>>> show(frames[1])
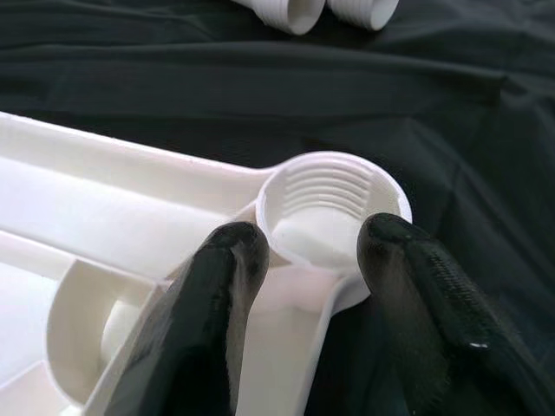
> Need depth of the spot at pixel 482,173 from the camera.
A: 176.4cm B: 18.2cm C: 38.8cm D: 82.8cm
B
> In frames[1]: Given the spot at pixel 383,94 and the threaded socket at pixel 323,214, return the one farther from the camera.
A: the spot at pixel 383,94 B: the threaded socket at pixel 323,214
A
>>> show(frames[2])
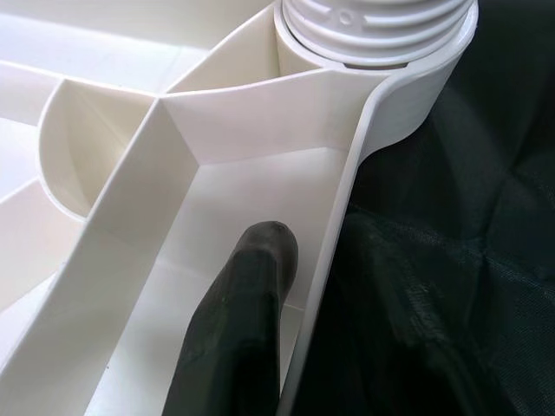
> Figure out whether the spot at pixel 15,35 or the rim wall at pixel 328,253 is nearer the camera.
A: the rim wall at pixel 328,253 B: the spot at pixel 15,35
A
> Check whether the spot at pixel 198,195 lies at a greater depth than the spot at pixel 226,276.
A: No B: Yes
B
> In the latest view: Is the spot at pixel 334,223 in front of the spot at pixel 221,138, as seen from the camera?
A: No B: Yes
B
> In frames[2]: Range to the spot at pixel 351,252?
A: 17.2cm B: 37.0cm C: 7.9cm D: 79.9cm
C
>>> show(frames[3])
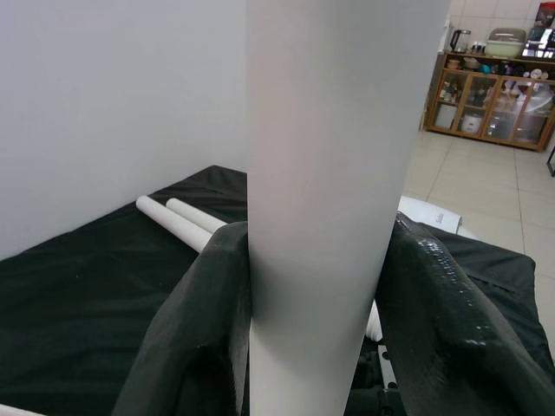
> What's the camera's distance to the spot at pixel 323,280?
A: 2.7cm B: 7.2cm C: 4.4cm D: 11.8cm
B
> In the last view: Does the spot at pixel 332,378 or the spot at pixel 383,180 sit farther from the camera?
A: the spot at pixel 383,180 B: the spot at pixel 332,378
B
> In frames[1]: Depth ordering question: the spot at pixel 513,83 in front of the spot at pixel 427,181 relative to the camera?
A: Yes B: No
B
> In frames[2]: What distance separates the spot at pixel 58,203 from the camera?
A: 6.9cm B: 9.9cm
B
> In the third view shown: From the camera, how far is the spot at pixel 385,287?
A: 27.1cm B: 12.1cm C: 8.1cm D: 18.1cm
C
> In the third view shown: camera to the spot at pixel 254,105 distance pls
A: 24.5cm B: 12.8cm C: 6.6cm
C
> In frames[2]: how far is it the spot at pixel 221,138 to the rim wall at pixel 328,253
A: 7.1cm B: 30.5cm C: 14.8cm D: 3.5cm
A
